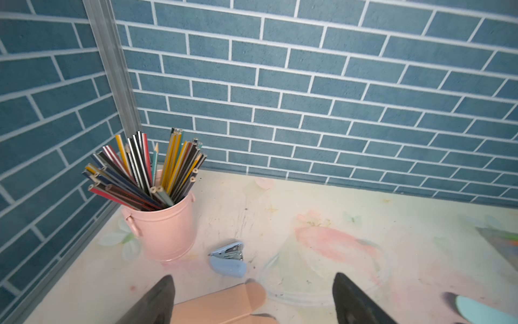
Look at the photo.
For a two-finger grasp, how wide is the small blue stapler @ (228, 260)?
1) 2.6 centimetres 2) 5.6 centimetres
2)
